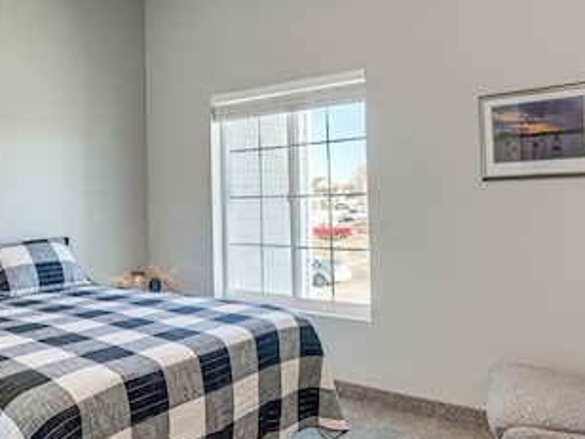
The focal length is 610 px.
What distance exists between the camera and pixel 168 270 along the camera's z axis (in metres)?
4.51

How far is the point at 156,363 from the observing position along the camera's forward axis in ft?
7.28

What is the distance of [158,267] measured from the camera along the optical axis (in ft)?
15.0

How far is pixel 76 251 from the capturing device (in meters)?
4.18

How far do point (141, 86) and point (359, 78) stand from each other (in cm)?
189

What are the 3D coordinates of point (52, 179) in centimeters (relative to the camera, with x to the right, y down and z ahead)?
(-163, -27, 402)

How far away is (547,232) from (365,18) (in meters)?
1.51

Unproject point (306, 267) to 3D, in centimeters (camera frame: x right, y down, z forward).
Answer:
(8, 30, 393)

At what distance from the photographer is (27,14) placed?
12.7 feet

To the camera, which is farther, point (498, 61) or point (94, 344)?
point (498, 61)

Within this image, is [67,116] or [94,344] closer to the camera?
[94,344]

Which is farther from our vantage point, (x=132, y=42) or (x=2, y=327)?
(x=132, y=42)

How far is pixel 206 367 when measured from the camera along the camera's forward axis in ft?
7.79

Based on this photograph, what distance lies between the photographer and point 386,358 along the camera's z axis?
11.4ft

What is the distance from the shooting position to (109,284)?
171 inches

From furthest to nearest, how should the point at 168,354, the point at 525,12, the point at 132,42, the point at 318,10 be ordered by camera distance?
the point at 132,42, the point at 318,10, the point at 525,12, the point at 168,354

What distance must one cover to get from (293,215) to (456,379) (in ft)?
4.57

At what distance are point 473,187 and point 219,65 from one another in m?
1.96

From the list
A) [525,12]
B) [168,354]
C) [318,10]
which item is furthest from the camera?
[318,10]

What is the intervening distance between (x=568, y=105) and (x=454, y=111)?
54cm

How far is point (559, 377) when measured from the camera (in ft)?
8.71

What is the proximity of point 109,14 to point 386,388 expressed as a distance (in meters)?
3.17

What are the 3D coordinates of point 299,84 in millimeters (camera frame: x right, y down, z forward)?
(35, -834, 3712)
